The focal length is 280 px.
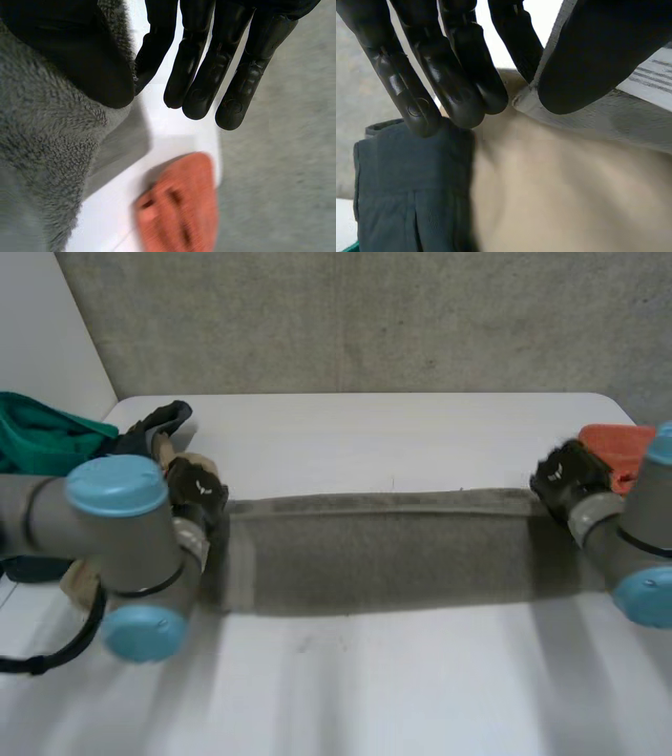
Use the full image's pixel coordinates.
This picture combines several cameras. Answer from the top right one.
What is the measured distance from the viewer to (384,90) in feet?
1.925

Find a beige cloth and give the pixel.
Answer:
(571, 199)

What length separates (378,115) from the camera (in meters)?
0.595

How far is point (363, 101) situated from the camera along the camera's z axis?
0.574 metres

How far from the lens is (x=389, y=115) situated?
606 millimetres

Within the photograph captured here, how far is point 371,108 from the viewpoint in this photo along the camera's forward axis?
1.920 feet

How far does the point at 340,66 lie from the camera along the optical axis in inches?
21.20

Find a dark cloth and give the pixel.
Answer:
[409,199]
